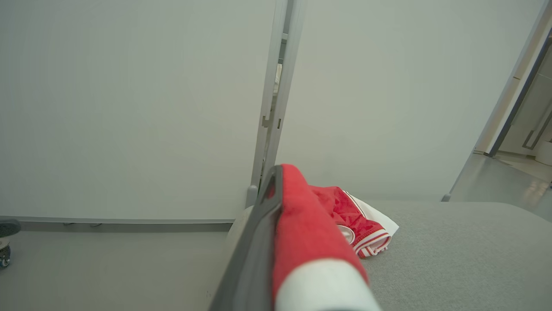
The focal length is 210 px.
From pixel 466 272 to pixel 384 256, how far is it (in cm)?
15.8

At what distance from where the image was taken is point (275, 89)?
2.304ft

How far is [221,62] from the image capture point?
627 mm

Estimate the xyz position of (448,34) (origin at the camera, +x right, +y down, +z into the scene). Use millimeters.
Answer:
(626, -435, 736)

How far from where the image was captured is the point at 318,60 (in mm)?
683

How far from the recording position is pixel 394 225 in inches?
16.95

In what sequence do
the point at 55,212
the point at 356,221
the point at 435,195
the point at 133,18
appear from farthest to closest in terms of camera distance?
the point at 435,195 → the point at 55,212 → the point at 133,18 → the point at 356,221

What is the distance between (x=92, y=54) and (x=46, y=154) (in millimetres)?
343

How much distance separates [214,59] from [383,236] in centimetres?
61.8

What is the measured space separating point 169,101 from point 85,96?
0.224m

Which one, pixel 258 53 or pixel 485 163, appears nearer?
pixel 258 53

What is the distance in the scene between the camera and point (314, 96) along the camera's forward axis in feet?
2.382

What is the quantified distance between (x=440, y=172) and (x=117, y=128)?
132.4 cm

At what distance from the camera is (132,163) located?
0.678 m

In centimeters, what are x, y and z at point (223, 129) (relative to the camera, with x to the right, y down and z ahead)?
(-17.2, -8.4, 70.3)

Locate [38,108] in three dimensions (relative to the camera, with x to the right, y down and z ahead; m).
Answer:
(-0.667, -0.130, 0.561)

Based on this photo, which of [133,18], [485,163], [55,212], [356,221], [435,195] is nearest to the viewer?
[356,221]

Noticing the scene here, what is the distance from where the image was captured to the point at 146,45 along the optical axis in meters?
0.566

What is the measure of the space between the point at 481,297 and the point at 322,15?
0.754 meters

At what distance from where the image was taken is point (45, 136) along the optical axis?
0.591 metres

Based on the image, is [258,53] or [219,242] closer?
[258,53]

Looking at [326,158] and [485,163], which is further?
[485,163]

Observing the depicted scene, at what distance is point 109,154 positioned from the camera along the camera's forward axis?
652 millimetres
